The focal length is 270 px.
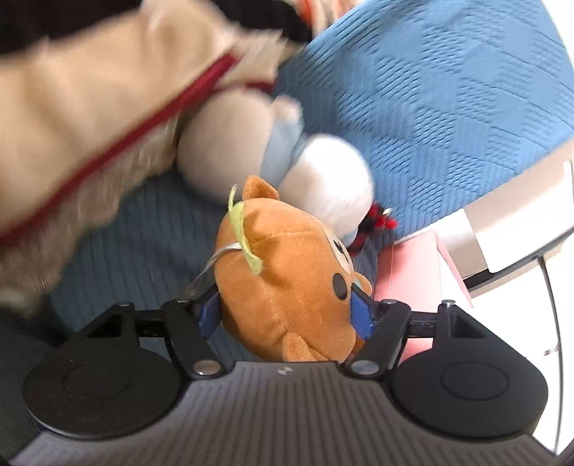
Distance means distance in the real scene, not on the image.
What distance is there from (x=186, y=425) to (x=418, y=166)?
0.433 meters

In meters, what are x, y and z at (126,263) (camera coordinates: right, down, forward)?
(-0.142, 0.029, 0.206)

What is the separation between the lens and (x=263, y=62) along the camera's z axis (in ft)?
0.931

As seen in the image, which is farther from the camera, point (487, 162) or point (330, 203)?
point (487, 162)

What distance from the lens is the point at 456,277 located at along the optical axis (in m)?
0.508

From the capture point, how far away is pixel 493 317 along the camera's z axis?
1.856ft

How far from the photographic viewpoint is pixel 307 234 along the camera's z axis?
0.431ft

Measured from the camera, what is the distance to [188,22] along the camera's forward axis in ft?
0.406

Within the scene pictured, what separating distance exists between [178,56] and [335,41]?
25.2 centimetres

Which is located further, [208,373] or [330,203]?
[330,203]

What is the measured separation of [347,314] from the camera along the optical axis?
0.422ft

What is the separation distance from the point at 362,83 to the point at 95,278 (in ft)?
1.277

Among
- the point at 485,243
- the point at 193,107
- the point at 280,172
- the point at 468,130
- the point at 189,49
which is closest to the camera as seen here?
the point at 189,49

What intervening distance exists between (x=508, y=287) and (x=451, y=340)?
800 mm

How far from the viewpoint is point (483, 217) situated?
1.423 feet

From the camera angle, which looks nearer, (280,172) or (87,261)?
(87,261)

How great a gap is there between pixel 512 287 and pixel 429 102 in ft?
2.051

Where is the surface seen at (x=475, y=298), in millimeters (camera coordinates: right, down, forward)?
(567, 205, 659)

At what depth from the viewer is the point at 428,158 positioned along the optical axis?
370 millimetres

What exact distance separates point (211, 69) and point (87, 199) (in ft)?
0.407

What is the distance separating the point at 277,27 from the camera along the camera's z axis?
10.44 inches

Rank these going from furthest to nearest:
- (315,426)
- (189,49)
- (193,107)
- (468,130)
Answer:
(468,130), (193,107), (189,49), (315,426)

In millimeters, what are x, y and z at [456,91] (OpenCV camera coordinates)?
(237, -195, 289)
